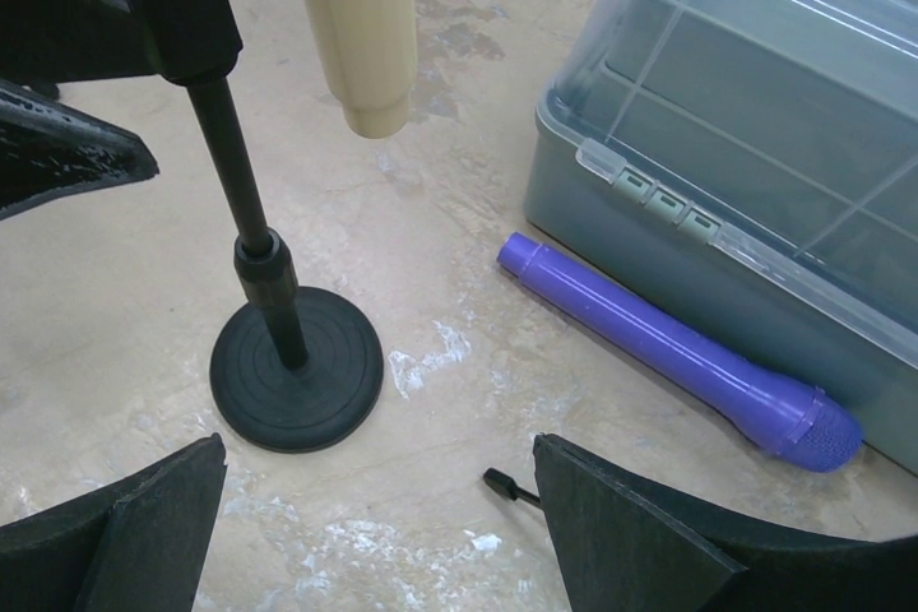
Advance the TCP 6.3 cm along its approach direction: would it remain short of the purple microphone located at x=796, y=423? yes
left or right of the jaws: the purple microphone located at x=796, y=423 Right, as far as I can tell.
